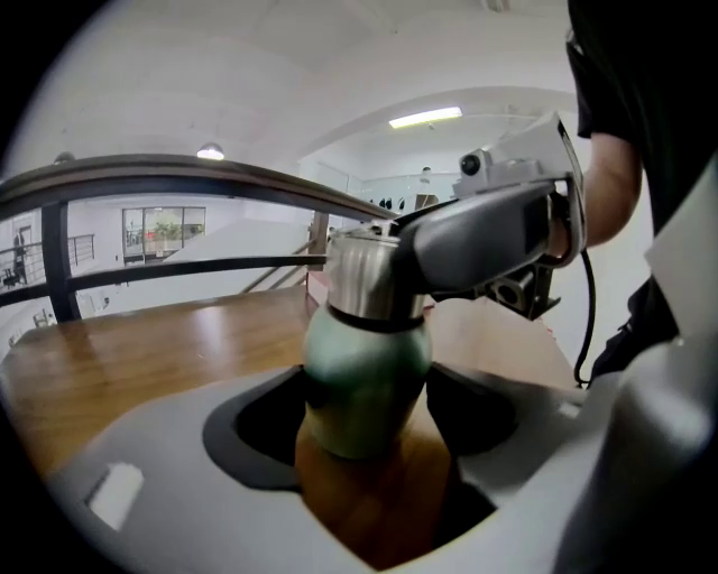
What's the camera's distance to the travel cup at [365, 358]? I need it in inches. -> The camera sees the travel cup at [365, 358] at a depth of 3.1 in.
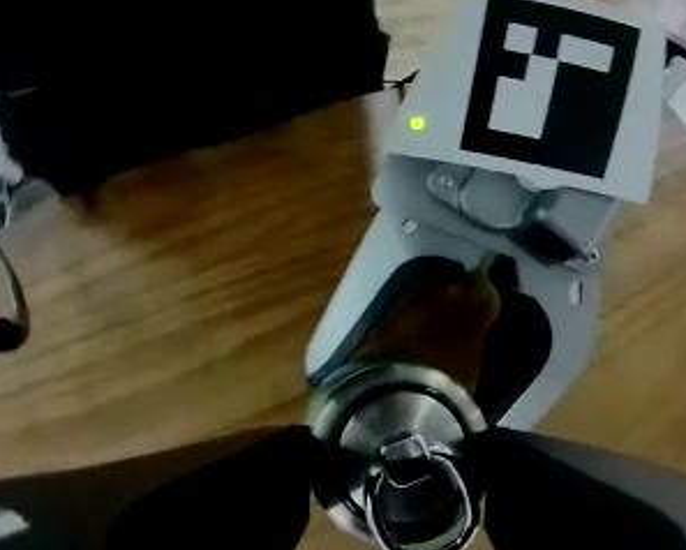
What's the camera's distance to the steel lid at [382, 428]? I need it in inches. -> The camera sees the steel lid at [382, 428] at a depth of 3.6 in.
